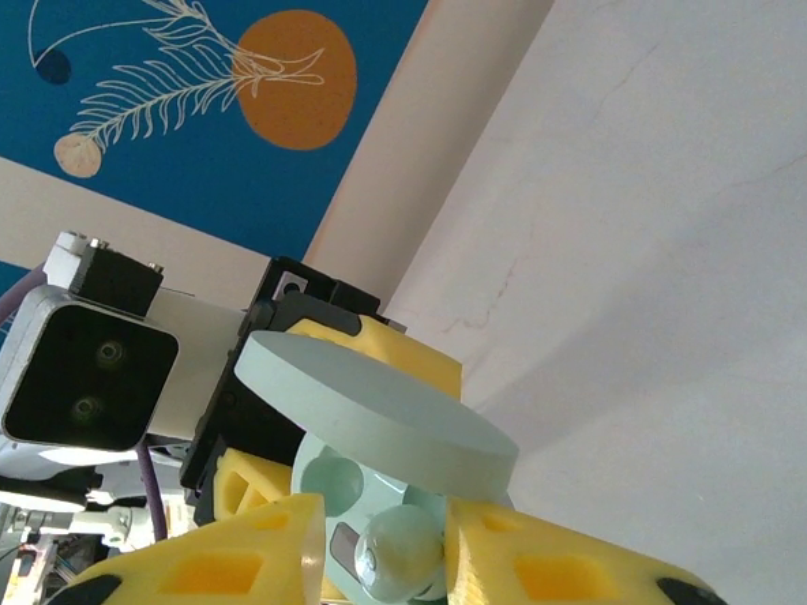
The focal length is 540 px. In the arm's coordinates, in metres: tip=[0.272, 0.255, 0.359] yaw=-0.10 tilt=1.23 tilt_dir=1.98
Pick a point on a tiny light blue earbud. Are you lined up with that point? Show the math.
Tiny light blue earbud: pixel (400, 548)
Spot straight below the gripper: (404, 521)
Offset right in the image ≈ -0.002 m
Offset up in the image ≈ -0.004 m
Image right, in the arm's axes = (cos(yaw), sin(yaw)) = (cos(-0.10), sin(-0.10)) = (0.995, -0.100)
Image up, in the arm's axes = (-sin(yaw), cos(yaw)) = (0.100, 0.995)
Move = offset right * image right + offset up * image up = -0.002 * (0.995, -0.100) + (-0.004) * (0.100, 0.995) = (-0.002, -0.004) m
Goal = tip + move = (0.272, 0.255) + (-0.002, -0.004) = (0.270, 0.251) m
Distance to move = sqrt((-0.002)^2 + (-0.004)^2) = 0.004 m
Lined up (within 0.02 m)? 0.004 < 0.02, so yes
